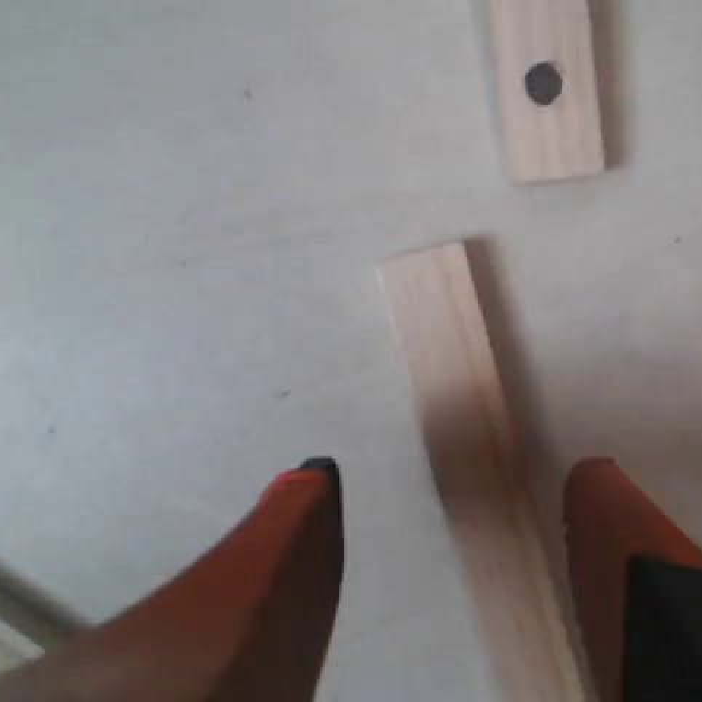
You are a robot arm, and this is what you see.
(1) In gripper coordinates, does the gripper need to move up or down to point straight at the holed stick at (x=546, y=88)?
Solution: up
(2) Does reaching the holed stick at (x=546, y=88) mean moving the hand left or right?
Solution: right
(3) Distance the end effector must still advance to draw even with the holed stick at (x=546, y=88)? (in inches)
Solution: approx. 1.4 inches
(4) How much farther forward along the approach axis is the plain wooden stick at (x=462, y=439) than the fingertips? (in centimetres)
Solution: approx. 2.2 centimetres
